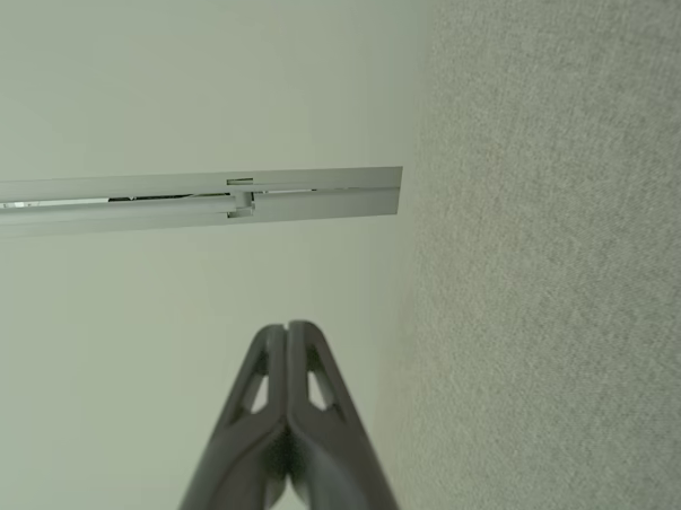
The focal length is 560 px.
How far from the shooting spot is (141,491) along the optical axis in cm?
99.0

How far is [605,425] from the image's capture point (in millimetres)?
195

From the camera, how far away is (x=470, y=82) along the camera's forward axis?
289 millimetres

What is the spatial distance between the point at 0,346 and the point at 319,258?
0.49 metres

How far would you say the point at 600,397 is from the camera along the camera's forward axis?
197 mm

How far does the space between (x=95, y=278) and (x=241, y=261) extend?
0.21 m

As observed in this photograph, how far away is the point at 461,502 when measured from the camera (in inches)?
12.26

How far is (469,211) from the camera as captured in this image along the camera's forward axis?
0.958 ft

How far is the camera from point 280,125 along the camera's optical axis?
2.333 ft

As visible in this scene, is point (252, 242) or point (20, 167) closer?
point (20, 167)

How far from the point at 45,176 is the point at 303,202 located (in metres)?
0.34

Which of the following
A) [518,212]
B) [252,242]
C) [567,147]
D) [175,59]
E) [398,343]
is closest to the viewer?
[567,147]

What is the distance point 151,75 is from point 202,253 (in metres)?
0.25

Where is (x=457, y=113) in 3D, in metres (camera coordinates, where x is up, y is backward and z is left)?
(0.074, -0.307, -0.060)

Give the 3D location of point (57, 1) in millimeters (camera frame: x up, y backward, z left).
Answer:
(280, -590, 310)

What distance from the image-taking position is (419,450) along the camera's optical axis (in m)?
0.38

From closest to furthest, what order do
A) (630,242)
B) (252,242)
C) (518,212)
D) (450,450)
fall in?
(630,242) < (518,212) < (450,450) < (252,242)

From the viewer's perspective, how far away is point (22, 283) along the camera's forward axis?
72.8 cm

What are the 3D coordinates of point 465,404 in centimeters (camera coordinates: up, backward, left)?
(-7.9, -30.0, -6.6)

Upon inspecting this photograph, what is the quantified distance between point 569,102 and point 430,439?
0.746 feet

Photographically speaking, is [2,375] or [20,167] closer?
[20,167]

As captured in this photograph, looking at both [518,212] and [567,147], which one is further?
[518,212]

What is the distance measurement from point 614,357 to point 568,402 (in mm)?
32
